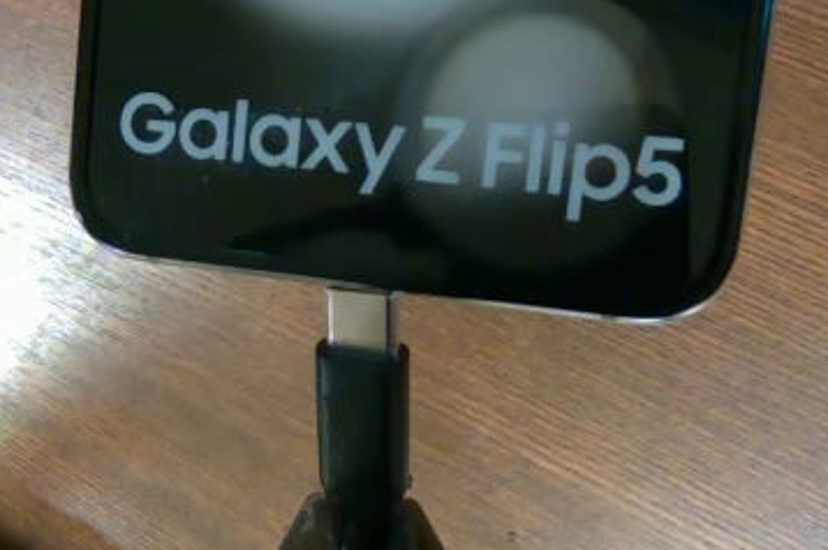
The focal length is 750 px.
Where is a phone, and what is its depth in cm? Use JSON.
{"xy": [424, 38], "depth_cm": 7.4}
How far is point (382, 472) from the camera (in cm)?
8.9
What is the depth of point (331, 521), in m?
0.084
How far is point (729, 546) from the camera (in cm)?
22.3
